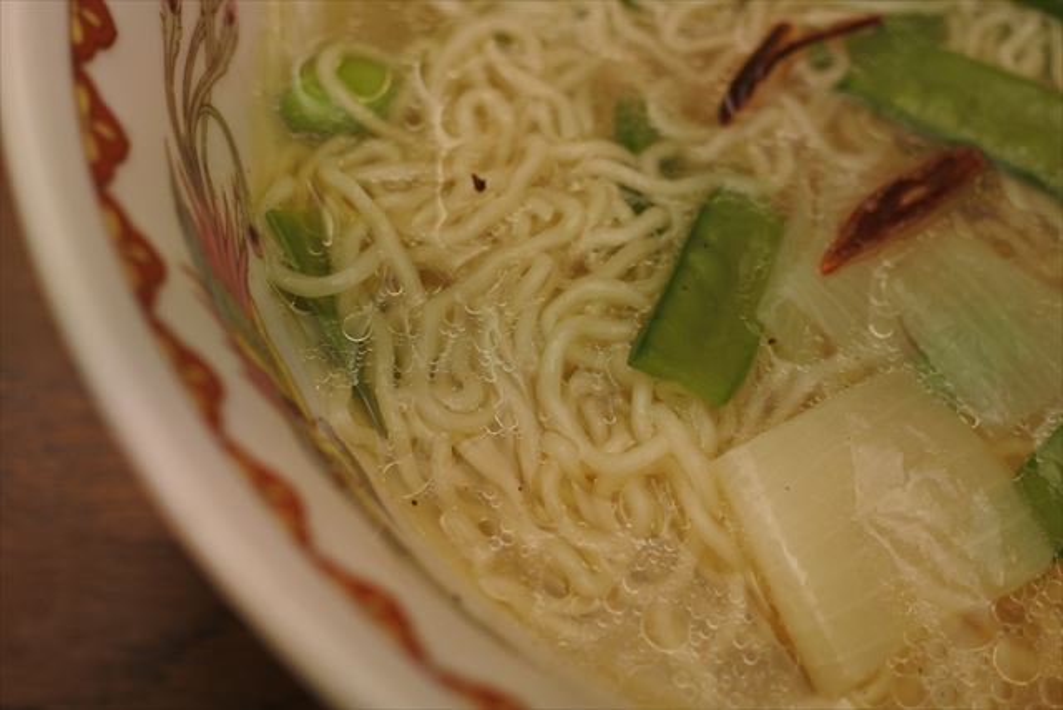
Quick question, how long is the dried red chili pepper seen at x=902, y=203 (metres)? 0.026
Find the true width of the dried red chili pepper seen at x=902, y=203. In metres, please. 0.006
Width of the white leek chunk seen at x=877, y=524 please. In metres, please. 0.032
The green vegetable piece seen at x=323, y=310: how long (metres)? 0.028
